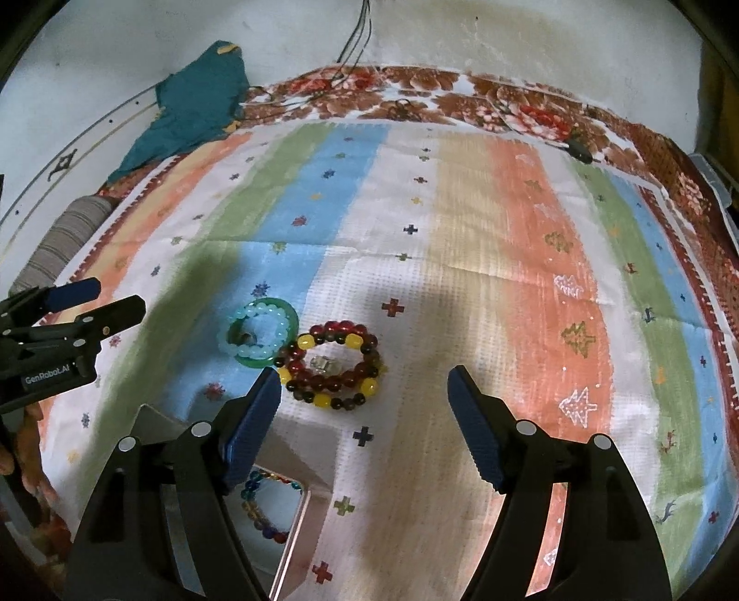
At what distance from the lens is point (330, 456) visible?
0.626 ft

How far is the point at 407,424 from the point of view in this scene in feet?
0.655

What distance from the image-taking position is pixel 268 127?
58.3 centimetres

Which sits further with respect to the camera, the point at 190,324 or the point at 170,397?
the point at 190,324

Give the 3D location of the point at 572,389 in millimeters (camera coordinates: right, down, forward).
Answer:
(182, 79, 199)

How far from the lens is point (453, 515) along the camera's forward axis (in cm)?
15.4

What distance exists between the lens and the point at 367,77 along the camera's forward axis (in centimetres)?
66.6

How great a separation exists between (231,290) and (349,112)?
0.547 m

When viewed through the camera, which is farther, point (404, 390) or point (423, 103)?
point (423, 103)

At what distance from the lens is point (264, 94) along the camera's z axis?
0.705 metres

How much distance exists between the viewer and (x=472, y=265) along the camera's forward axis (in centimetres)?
27.9

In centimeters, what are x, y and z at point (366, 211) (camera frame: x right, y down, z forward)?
(-0.2, -11.4, 34.6)

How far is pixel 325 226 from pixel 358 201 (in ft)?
0.201

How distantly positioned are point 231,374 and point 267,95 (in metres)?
0.894

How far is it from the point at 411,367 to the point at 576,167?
0.545 meters

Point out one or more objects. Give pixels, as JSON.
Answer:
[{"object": "red-and-yellow bead bracelets", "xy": [335, 370]}]

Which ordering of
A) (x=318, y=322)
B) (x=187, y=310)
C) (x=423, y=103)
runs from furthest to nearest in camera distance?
(x=423, y=103)
(x=187, y=310)
(x=318, y=322)

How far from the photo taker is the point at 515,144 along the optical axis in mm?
458
